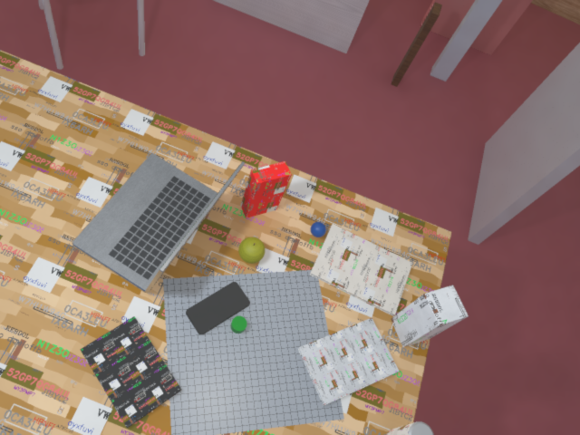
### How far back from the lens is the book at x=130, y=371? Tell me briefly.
1.1 meters from the camera.

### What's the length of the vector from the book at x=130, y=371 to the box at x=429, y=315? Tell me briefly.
roughly 0.6 meters

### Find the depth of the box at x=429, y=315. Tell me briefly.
Roughly 1.2 meters from the viewpoint.

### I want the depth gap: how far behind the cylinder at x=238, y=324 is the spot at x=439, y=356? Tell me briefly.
by 1.0 meters

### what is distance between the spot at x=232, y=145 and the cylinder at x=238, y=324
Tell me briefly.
Looks like 0.5 meters.

